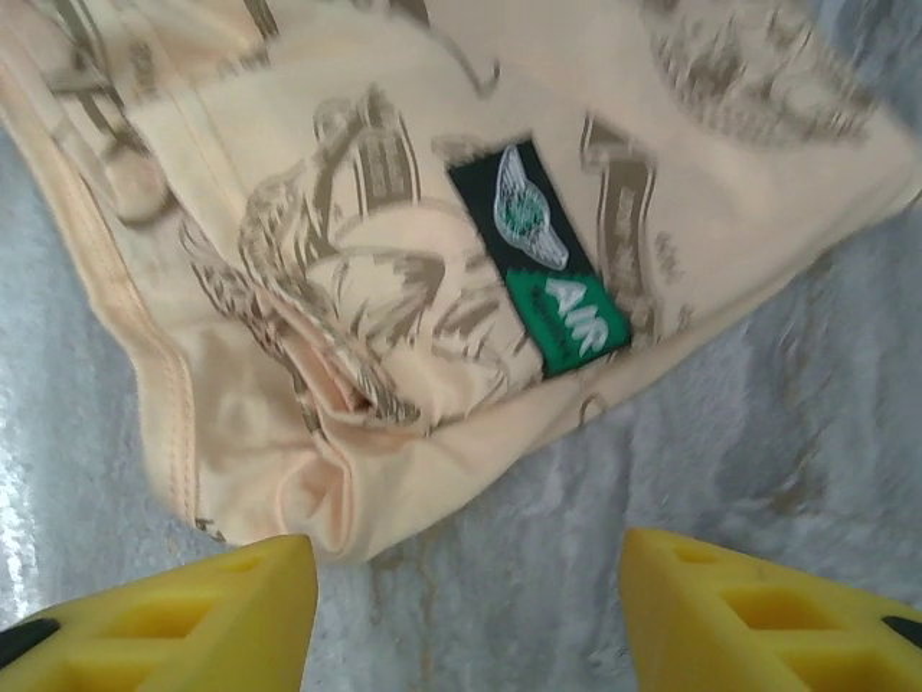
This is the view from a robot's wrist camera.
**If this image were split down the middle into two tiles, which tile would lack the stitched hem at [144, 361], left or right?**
right

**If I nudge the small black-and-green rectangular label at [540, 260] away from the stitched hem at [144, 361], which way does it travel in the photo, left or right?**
right

